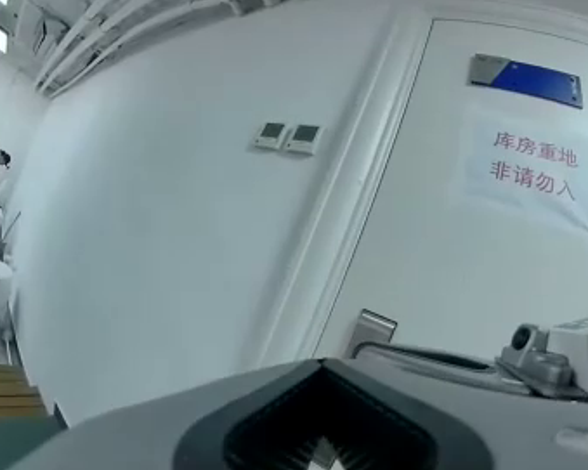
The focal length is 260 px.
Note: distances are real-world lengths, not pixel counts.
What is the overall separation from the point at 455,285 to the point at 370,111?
0.444 metres

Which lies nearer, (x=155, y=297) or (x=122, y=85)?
(x=155, y=297)

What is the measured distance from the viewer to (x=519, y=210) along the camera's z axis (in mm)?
404

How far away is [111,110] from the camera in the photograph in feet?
4.793

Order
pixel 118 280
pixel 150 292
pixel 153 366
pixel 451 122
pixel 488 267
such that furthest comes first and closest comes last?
pixel 118 280 > pixel 150 292 > pixel 153 366 > pixel 451 122 > pixel 488 267

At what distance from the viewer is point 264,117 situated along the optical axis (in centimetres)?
76.0

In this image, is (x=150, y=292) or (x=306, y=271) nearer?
(x=306, y=271)

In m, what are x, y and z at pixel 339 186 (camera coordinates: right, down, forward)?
(0.099, -0.108, 0.566)

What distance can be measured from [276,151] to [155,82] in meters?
1.110

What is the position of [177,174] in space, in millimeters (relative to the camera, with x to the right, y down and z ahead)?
(-406, -212, 867)

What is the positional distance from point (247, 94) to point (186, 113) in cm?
30.9

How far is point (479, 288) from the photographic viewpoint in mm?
404

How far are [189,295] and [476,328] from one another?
67.2cm

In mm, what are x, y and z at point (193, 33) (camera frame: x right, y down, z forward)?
(-611, -1192, 1292)

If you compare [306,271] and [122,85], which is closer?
[306,271]

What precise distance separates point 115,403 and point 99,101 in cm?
212.3

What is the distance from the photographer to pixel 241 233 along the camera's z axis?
0.663 m

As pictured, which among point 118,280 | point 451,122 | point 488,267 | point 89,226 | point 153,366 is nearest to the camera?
point 488,267

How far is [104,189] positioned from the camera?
111.5 centimetres

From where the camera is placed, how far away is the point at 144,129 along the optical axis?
110.8 centimetres

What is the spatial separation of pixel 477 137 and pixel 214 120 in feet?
2.663

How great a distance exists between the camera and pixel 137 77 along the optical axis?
1439 millimetres

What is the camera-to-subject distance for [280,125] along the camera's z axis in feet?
2.347
